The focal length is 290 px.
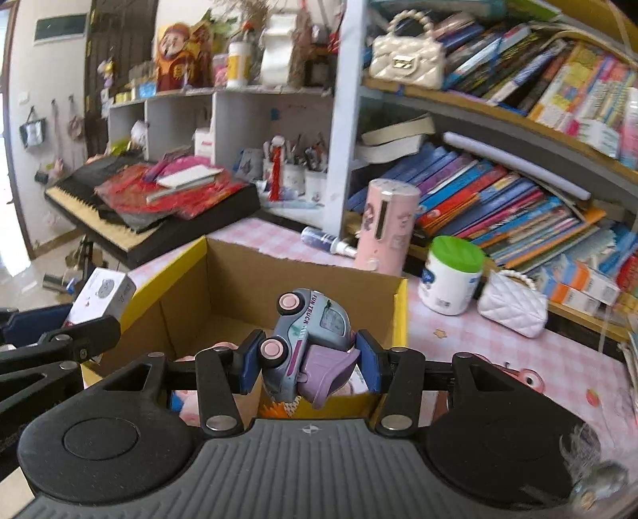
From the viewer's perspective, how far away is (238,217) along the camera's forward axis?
26.38 inches

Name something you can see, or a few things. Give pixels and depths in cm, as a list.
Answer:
- spray bottle [327, 240]: 56.2 cm
- white quilted purse [512, 306]: 38.2 cm
- staple box [102, 298]: 14.1 cm
- pink cylinder [385, 224]: 43.5 cm
- cardboard box [239, 276]: 35.0 cm
- green-lidded tub [453, 276]: 40.0 cm

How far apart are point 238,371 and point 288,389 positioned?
0.03 metres

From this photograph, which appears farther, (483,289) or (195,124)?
(195,124)

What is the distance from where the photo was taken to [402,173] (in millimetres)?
559

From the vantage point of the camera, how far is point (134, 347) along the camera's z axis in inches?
9.47

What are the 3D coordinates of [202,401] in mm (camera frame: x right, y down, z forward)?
(-25, 33, 64)

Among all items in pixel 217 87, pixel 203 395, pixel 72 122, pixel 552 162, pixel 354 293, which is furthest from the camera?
pixel 72 122

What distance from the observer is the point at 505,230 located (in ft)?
1.58

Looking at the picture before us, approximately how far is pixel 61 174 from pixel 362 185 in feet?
7.69

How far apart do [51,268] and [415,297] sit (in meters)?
2.41

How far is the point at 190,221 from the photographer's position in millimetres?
560

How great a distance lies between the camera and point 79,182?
2.759 ft

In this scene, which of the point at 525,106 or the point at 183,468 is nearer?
the point at 183,468

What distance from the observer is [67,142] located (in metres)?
1.65

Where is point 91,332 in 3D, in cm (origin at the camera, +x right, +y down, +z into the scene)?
(-10.5, 3.3, 11.5)

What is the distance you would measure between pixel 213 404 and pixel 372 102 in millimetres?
631

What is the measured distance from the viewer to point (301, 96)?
0.81 m
